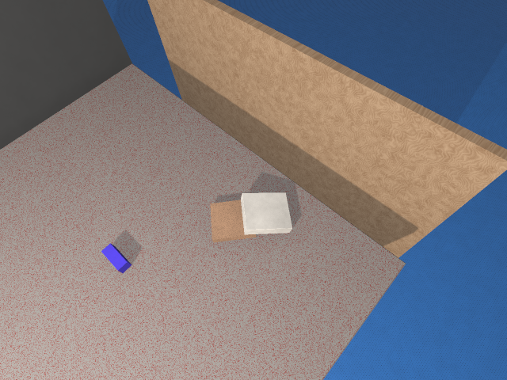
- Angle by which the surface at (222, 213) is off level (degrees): 0°
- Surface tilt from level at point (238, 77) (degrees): 90°
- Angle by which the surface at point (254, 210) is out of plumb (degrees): 77°
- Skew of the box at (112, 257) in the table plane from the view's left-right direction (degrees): 42°
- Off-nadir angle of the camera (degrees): 29°
